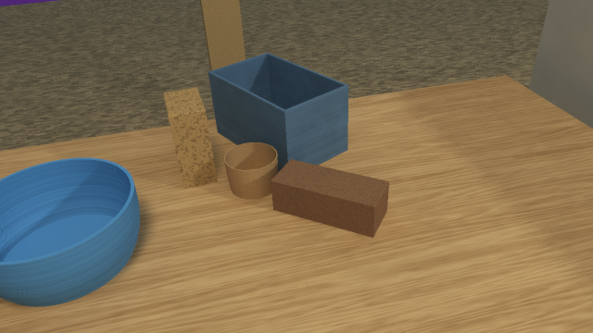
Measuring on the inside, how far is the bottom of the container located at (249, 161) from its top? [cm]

3.5

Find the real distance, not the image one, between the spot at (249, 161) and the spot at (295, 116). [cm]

8.6

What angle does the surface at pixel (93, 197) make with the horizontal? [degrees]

72

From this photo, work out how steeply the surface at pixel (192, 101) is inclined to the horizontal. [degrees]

0

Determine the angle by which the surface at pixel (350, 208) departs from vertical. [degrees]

0

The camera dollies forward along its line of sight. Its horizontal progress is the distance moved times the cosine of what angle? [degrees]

33

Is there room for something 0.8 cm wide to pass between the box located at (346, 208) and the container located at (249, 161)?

yep

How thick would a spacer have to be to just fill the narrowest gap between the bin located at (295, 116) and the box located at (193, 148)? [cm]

4.0

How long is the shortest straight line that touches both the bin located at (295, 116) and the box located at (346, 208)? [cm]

1.7

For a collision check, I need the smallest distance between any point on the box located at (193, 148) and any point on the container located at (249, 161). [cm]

1.5

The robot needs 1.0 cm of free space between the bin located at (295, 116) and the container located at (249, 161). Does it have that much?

nope

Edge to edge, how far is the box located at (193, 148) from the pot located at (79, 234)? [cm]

6.3

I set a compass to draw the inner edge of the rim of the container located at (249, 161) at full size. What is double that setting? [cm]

5.8

